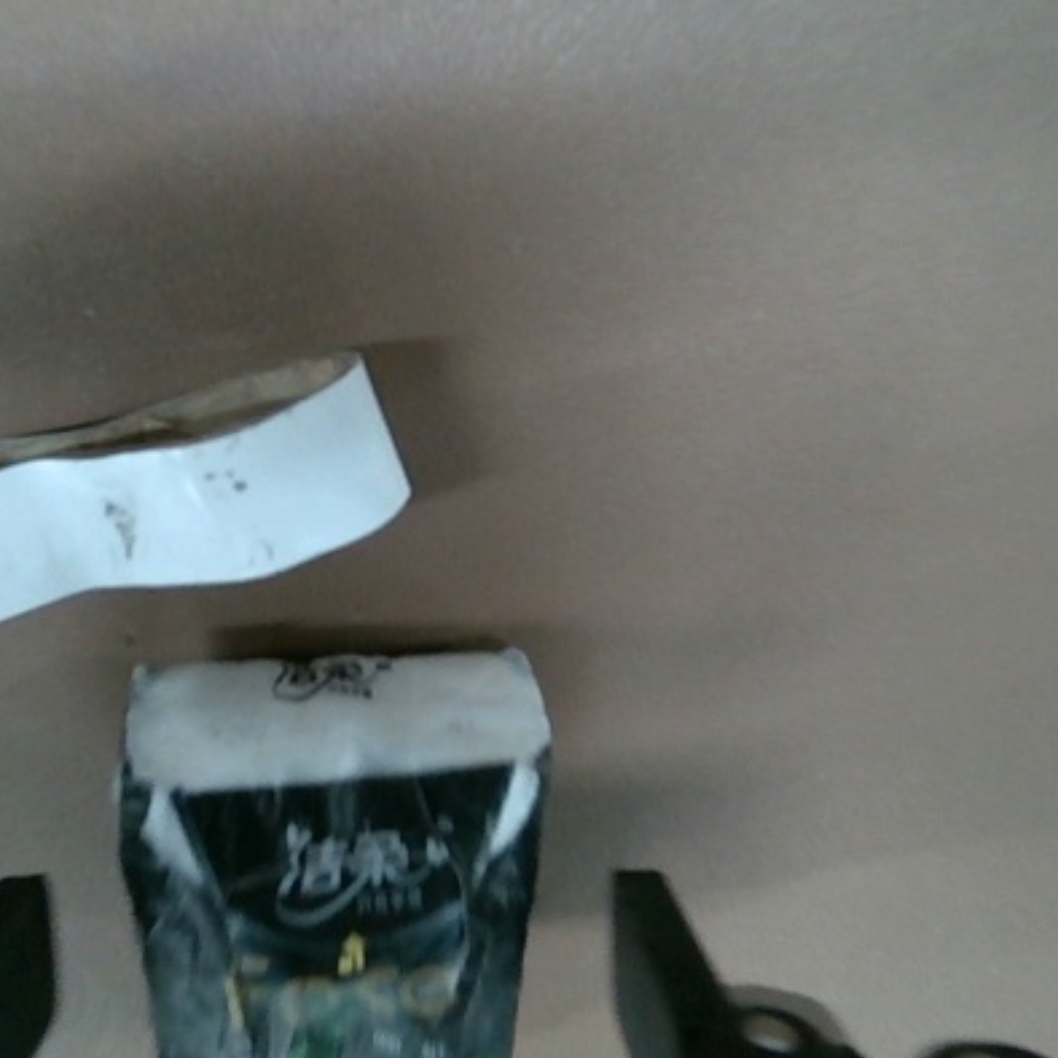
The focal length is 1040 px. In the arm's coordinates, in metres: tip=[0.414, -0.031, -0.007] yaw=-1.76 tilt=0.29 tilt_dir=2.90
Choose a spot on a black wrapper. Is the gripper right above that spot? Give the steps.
Black wrapper: at (331, 938)
Spot straight below the gripper: (332, 900)
Offset right in the picture ≈ 0.003 m
Offset up in the picture ≈ 0.023 m (measured in the arm's xy plane; from this camera angle, the point appears below the landing spot)
Picture right, in the arm's axes = (cos(yaw), sin(yaw)) = (cos(-1.76), sin(-1.76)) = (-0.188, -0.982)
Picture up, in the arm's axes = (-sin(yaw), cos(yaw)) = (0.982, -0.188)
Move = offset right * picture right + offset up * picture up = 0.003 * (-0.188, -0.982) + 0.023 * (0.982, -0.188) = (0.022, -0.007) m
Target = tip + move = (0.414, -0.031) + (0.022, -0.007) = (0.436, -0.038) m
Length of the move = sqrt(0.022^2 + (-0.007)^2) = 0.023 m
Lined up (within 0.02 m)? 0.023 >= 0.02, so no
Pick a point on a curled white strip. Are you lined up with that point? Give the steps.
Curled white strip: at (116, 506)
Spot straight below the gripper: (332, 900)
Offset right in the picture ≈ -0.021 m
Offset up in the picture ≈ 0.075 m
Picture right, in the arm's axes = (cos(yaw), sin(yaw)) = (cos(-1.76), sin(-1.76)) = (-0.188, -0.982)
Picture up, in the arm's axes = (-sin(yaw), cos(yaw)) = (0.982, -0.188)
Move = offset right * picture right + offset up * picture up = -0.021 * (-0.188, -0.982) + 0.075 * (0.982, -0.188) = (0.078, 0.007) m
Target = tip + move = (0.414, -0.031) + (0.078, 0.007) = (0.492, -0.024) m
Length of the move = sqrt(0.078^2 + 0.007^2) = 0.078 m
Lined up (within 0.02 m)? 0.078 >= 0.02, so no
